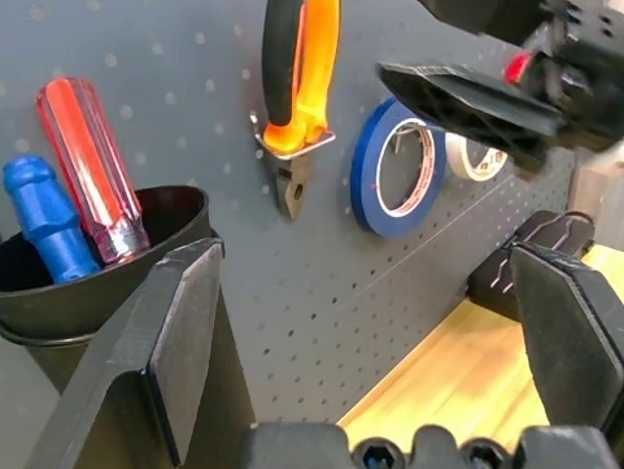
Q: How much distance lies between the surface at <454, 283> and the blue tape roll at pixel <397, 169>, point to point?
A: 34.5 cm B: 58.4 cm C: 98.7 cm D: 20.4 cm
A: D
Q: What's the depth of the red screwdriver at pixel <86, 172> in this frame?
A: 20.6 cm B: 10.0 cm
A: A
Q: Could you estimate how far the blue tape roll at pixel <397, 169> is from the camera?
A: 42.4 cm B: 84.3 cm
A: A
Q: The surface at <540, 322> or the surface at <459, 318>, which one's closer?
A: the surface at <540, 322> B: the surface at <459, 318>
A: A
Q: How far apart, point to point, are the surface at <564, 398> and the red screwdriver at pixel <86, 172>?
A: 18.6 cm B: 36.3 cm
A: A
Q: Depth to the surface at <228, 444>, please.
A: 38.3 cm B: 20.8 cm
A: B
Q: What's the 3D distance the surface at <228, 444> to the surface at <318, 199>?
A: 19.7 cm B: 5.0 cm C: 10.0 cm
A: A
Q: What's the z-distance of the surface at <564, 398> from the camera?
A: 9.3 cm B: 6.6 cm C: 13.0 cm D: 18.4 cm
A: A
